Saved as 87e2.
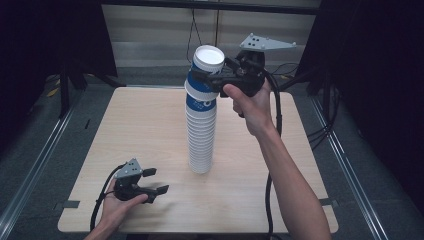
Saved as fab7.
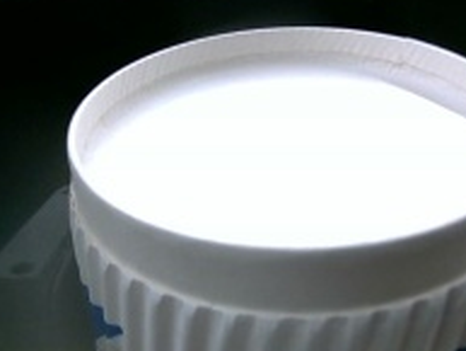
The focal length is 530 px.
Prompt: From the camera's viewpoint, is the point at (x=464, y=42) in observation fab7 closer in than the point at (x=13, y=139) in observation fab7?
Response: no

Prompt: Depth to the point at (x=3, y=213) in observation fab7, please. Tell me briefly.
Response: Roughly 113.5 cm.

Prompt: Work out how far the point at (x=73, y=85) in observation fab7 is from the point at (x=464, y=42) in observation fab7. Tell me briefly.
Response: About 96.2 cm apart.

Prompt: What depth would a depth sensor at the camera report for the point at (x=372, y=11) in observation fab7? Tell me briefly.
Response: Roughly 148.6 cm from the viewpoint.

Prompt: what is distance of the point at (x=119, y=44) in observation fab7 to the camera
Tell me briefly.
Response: Close to 115.1 cm.

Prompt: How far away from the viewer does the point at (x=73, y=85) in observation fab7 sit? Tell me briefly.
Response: Maybe 112.8 cm.

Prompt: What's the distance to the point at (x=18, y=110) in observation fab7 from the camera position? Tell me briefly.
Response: Around 107.8 cm.

